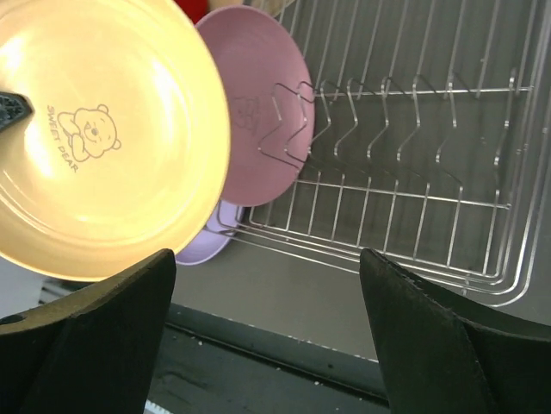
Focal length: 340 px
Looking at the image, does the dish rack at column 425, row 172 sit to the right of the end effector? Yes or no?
Yes
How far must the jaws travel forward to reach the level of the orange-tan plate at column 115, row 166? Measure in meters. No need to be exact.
Close to 0.09 meters.
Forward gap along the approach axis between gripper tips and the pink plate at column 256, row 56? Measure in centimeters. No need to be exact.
Roughly 28 centimeters.
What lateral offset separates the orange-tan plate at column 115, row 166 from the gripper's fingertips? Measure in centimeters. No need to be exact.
11 centimeters to the left, approximately.
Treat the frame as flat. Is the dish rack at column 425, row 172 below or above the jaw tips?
The dish rack at column 425, row 172 appears above the jaw tips in the frame.
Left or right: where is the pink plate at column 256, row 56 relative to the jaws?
Looks like left.
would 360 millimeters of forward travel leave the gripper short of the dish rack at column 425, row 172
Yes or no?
No
